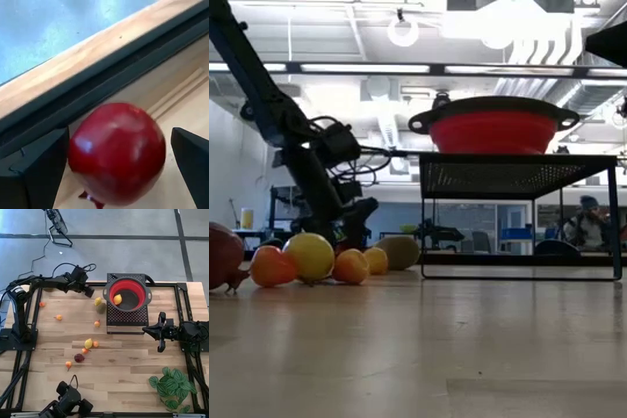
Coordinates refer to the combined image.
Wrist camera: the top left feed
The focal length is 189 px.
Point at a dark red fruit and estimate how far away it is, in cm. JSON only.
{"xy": [117, 152], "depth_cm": 8.6}
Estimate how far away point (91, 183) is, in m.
0.089
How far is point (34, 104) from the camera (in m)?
0.104
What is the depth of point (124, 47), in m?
0.119
